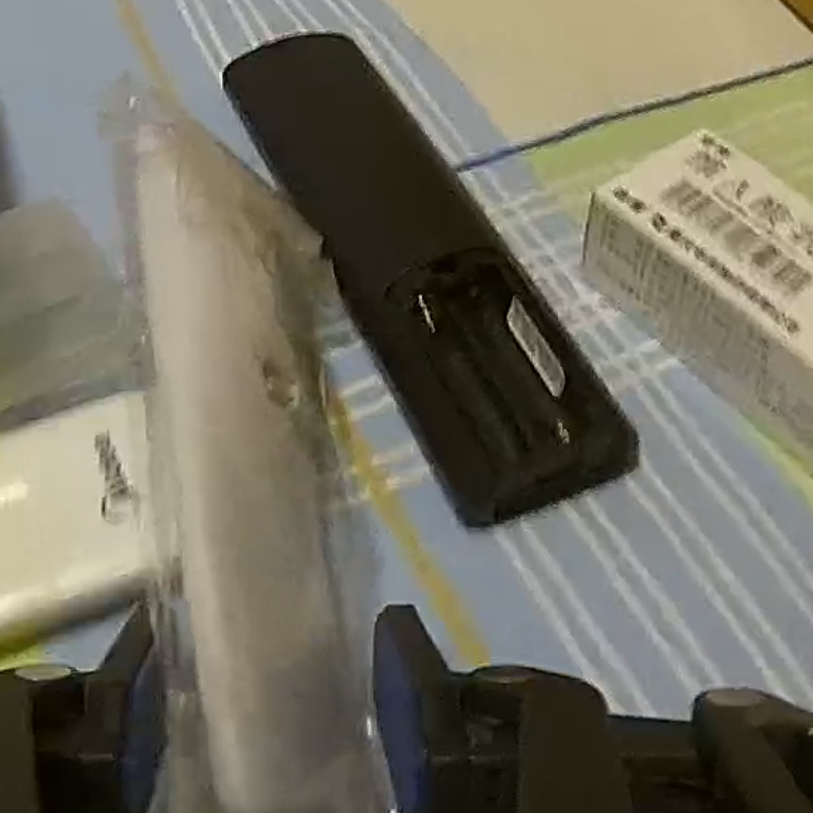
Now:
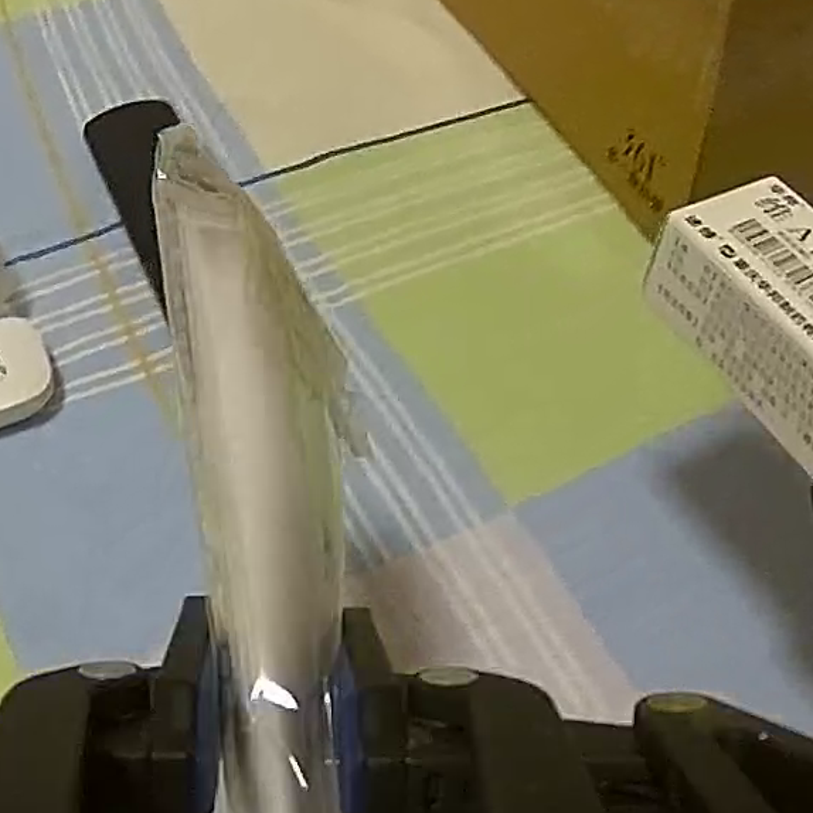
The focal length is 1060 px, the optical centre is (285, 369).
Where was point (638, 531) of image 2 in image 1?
out of view
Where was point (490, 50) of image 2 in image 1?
out of view
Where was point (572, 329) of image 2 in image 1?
out of view
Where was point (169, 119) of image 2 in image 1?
[355, 62]
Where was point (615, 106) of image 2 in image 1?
out of view
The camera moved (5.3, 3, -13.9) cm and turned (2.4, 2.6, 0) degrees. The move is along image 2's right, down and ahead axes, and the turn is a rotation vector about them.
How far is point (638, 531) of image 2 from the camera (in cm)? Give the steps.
Same point in image 1: out of view, so can't triangulate
Depth by eye ≈ 29.1 cm
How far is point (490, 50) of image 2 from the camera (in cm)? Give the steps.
Same point in image 1: out of view, so can't triangulate
Depth by eye ≈ 45.4 cm
